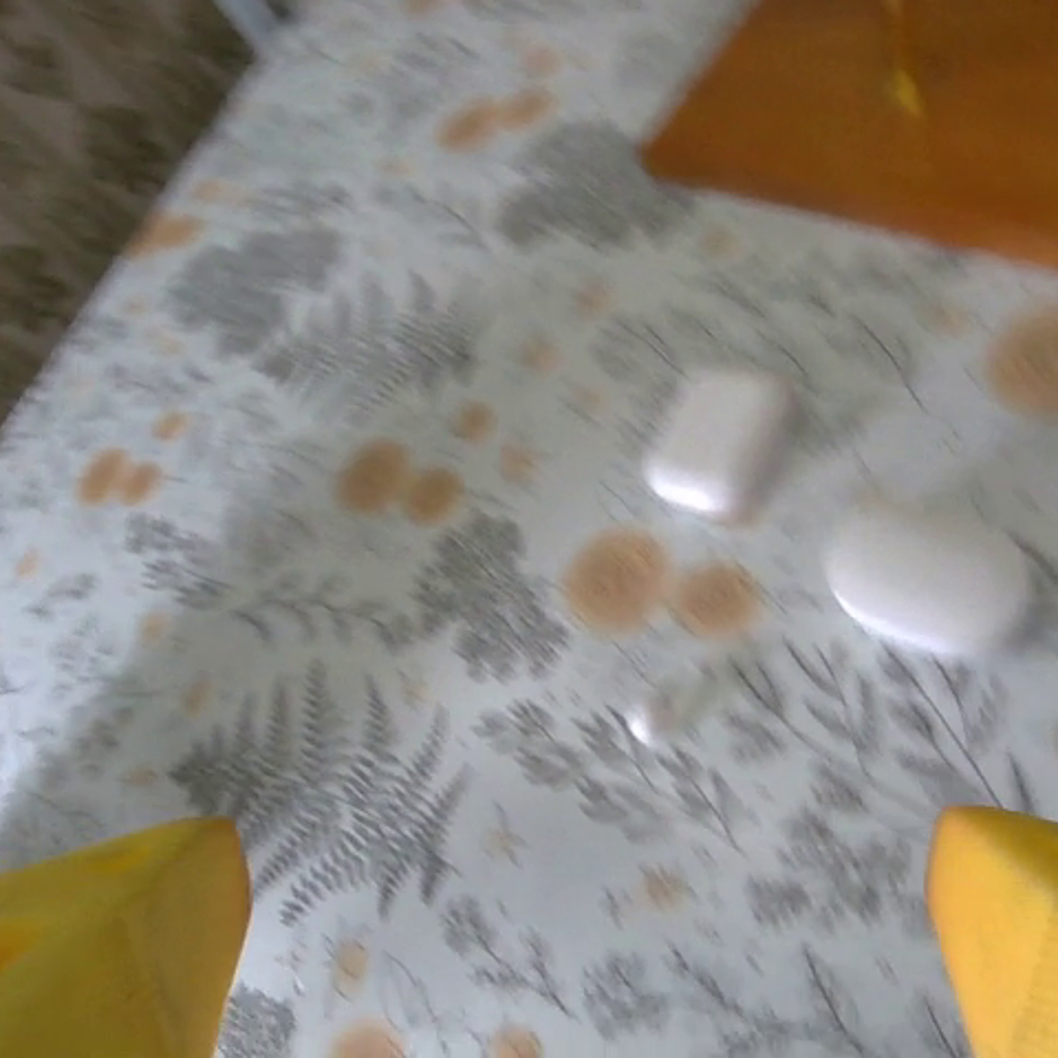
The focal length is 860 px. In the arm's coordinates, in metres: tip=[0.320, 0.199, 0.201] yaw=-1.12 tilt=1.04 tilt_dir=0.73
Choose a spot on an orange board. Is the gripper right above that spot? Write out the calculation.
Orange board: at (968, 111)
Where the gripper would land: (871, 964)
Gap right in the picture ~ 0.096 m
Gap up in the picture ~ 0.291 m
Picture right, in the arm's axes = (cos(yaw), sin(yaw)) = (cos(-1.12), sin(-1.12)) = (0.436, -0.900)
Picture up, in the arm's axes = (-sin(yaw), cos(yaw)) = (0.900, 0.436)
Move = gap right * picture right + gap up * picture up = 0.096 * (0.436, -0.900) + 0.291 * (0.900, 0.436) = (0.304, 0.040) m
Target = tip + move = (0.320, 0.199) + (0.304, 0.040) = (0.624, 0.239) m
Distance to move = sqrt(0.304**2 + 0.040**2) = 0.307 m
Lined up (within 0.02 m)? 0.307 >= 0.02, so no
